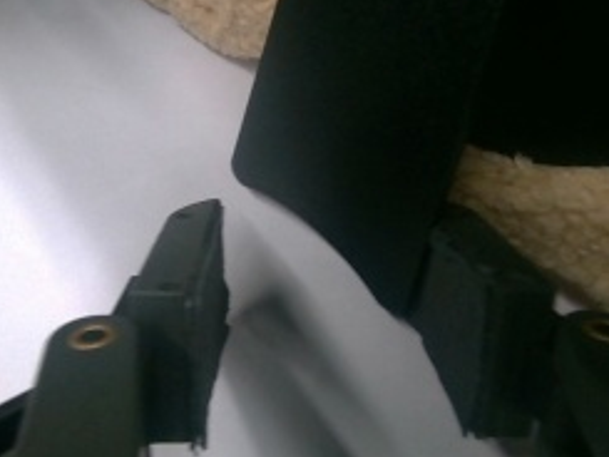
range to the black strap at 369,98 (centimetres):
8.1
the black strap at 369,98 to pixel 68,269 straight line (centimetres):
8.0
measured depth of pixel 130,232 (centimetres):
12.5
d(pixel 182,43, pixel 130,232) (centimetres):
6.3
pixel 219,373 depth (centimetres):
10.8
